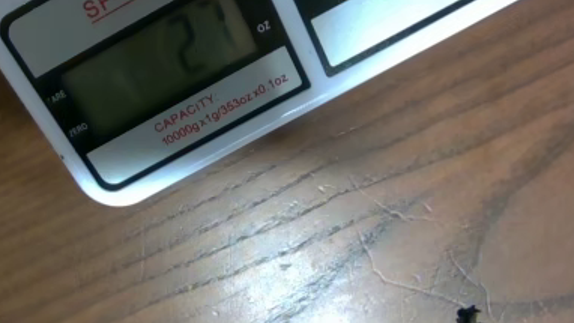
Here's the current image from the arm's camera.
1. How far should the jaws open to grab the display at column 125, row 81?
0.021m
